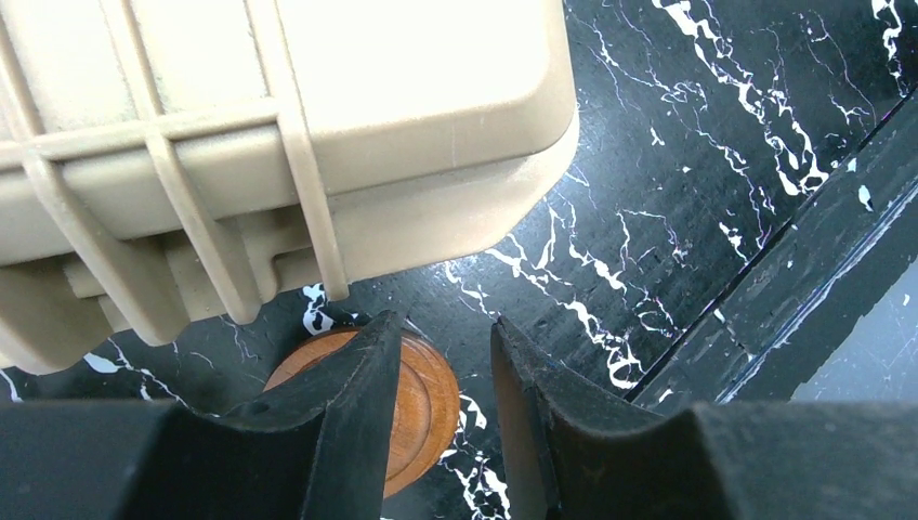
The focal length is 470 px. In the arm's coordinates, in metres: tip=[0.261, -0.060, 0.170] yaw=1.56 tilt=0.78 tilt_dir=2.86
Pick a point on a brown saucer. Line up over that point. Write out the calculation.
Brown saucer: pixel (428, 406)
Going straight down, the gripper lands at: (383, 260)
Gap right in the image ≈ 0.022 m
Gap up in the image ≈ -0.087 m
Image right, in the arm's axes = (cos(yaw), sin(yaw)) = (cos(1.56), sin(1.56)) = (0.011, 1.000)
Image up, in the arm's axes = (-sin(yaw), cos(yaw)) = (-1.000, 0.011)
Move = gap right × image right + gap up × image up = 0.022 × (0.011, 1.000) + (-0.087) × (-1.000, 0.011) = (0.087, 0.021) m
New position = tip + move = (0.261, -0.060) + (0.087, 0.021) = (0.348, -0.039) m
Length of the move = √(0.087² + 0.021²) = 0.089 m
Lined up to begin with (within 0.02 m)? 0.089 ≥ 0.02, so no
